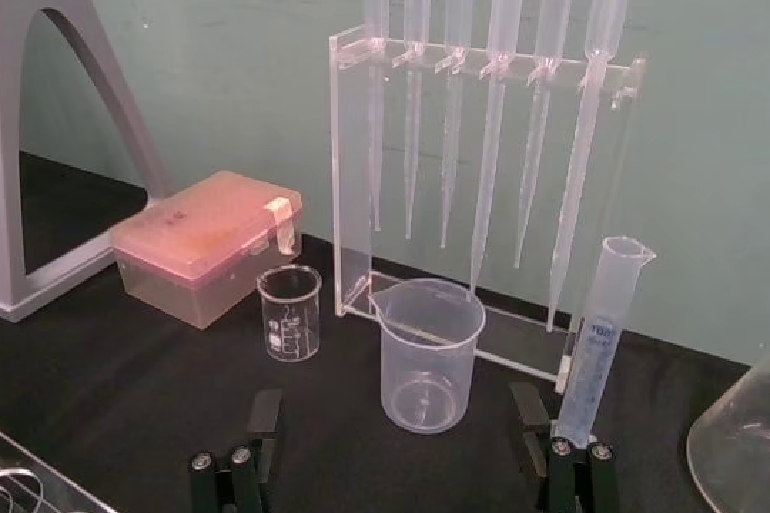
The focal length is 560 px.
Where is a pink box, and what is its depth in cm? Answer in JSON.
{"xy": [191, 252], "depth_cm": 36.1}
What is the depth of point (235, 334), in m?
0.37
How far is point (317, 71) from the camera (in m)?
0.71
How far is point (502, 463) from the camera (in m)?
0.29
